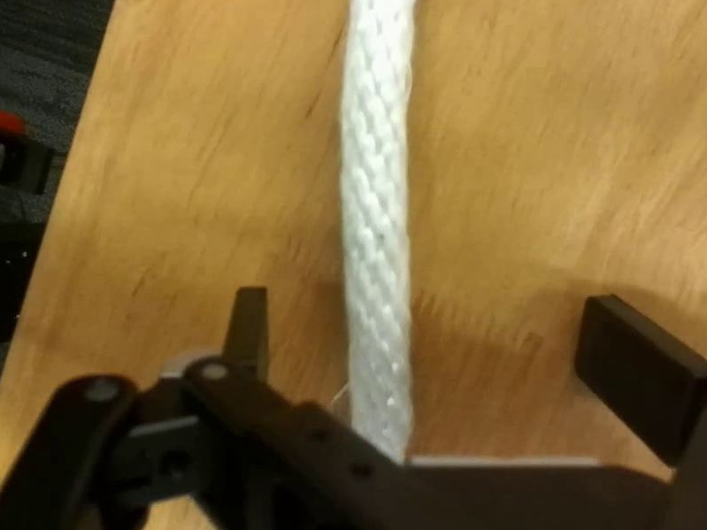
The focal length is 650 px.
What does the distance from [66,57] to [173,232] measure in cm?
95.2

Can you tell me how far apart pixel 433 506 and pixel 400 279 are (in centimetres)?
9.2

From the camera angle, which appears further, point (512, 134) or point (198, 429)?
point (512, 134)

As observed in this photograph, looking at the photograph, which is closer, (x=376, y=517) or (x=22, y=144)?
(x=376, y=517)

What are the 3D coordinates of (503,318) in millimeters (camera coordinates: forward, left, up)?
(175, -39, -14)

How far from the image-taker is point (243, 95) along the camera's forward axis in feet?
0.584

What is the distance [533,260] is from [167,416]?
0.338 feet

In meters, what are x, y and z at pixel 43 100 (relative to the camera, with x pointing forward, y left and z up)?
(1.000, 0.495, 0.263)

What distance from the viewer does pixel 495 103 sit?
17.0cm

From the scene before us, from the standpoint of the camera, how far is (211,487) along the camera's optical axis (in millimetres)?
117

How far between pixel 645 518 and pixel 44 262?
0.561 feet

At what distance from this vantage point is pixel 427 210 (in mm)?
175

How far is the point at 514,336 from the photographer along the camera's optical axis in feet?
0.574

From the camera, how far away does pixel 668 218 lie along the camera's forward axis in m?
0.167

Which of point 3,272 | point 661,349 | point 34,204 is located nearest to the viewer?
point 661,349

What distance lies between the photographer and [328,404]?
183 millimetres

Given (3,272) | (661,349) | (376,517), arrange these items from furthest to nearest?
(3,272) > (661,349) > (376,517)

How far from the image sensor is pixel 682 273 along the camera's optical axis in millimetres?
167

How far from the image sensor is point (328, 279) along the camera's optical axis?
0.180m

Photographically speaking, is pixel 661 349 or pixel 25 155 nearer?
pixel 661 349

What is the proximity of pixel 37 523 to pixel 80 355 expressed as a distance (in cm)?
12.1

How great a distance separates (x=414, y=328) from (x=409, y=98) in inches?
2.43

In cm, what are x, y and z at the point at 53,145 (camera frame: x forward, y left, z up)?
(100.4, 48.0, 19.1)
